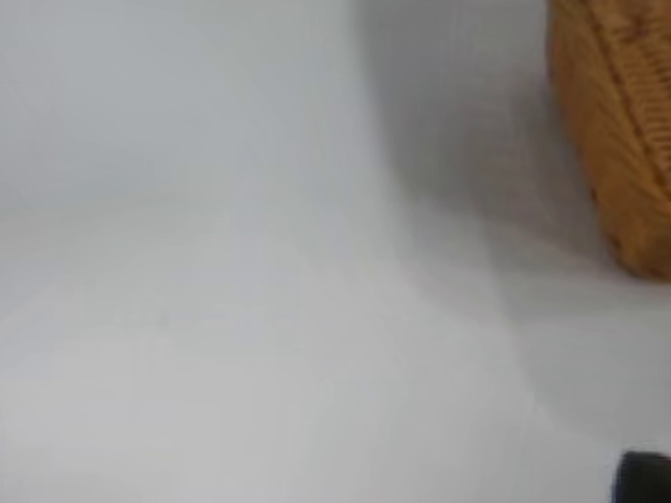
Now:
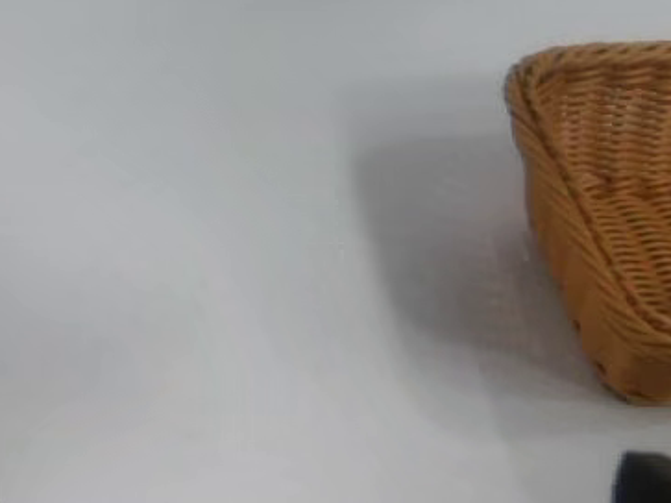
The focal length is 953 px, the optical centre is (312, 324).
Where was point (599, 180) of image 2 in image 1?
[630, 21]
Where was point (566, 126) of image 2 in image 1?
out of view
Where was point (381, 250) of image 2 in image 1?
[382, 102]
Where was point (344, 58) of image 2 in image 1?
out of view
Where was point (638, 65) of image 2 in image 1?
out of view
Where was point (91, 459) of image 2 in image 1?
[68, 339]
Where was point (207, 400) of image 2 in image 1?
[192, 274]
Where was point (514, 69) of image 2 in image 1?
out of view
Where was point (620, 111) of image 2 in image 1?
out of view
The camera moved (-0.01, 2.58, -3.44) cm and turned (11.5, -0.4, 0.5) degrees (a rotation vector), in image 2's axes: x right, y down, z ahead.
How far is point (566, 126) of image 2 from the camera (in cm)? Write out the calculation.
Match in image 1: out of view, so can't triangulate
Estimated depth ≈ 49.6 cm
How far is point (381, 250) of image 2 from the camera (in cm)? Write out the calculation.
Match in image 1: (382, 102)
Lens distortion: small
Without the rotation = (382, 102) rotated by (-11.5, 0.4, -0.5) degrees = (386, 296)
Disparity in y = 296 - 250 = 46 px
Pixels from centre = 296 - 324 = -28 px
Depth = (focal length × move down - pixels from centre × move ahead) / disparity = (953 × 2.58 - (-28) × (-3.44)) / 46 = (2458.74 - 96.32) / 46 = 2362.42 / 46 = 51.4 cm
